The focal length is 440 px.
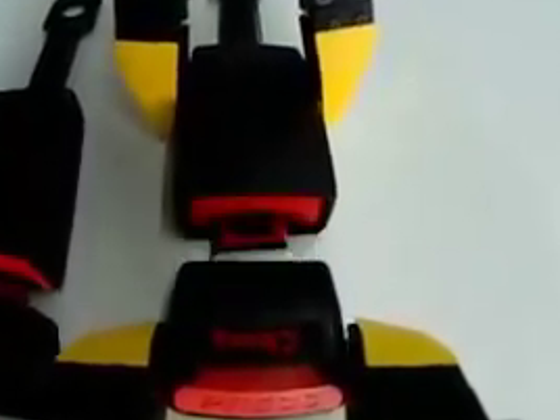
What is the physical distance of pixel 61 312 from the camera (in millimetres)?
139

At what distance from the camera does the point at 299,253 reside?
15.9 centimetres

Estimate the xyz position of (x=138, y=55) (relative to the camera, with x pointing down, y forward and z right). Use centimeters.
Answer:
(-5.0, 13.2, -4.6)

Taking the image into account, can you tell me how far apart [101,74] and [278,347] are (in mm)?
144

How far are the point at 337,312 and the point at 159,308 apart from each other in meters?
0.061

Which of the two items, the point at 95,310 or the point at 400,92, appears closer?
the point at 95,310

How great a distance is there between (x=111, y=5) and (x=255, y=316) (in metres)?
0.178

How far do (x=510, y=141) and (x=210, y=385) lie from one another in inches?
6.60

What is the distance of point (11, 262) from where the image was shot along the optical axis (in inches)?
4.63

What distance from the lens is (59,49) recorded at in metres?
0.178

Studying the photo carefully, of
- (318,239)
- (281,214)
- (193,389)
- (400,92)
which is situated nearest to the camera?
(193,389)

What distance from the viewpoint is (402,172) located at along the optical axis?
17.6cm

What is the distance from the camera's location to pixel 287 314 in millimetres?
118

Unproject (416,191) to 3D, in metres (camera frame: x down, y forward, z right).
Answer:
(-0.006, 0.173, 0.055)

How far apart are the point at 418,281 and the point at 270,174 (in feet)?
0.228

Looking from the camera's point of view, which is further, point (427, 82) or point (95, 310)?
point (427, 82)

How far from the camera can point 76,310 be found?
0.140 metres

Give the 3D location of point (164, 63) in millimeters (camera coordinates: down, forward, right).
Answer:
(-48, 136, -38)

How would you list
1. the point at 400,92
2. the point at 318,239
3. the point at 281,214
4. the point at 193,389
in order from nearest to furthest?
1. the point at 193,389
2. the point at 281,214
3. the point at 318,239
4. the point at 400,92

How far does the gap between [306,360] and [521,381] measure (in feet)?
0.311

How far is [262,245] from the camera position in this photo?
14.0 centimetres

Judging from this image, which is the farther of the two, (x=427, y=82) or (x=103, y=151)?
(x=427, y=82)

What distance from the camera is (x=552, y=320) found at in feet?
0.505
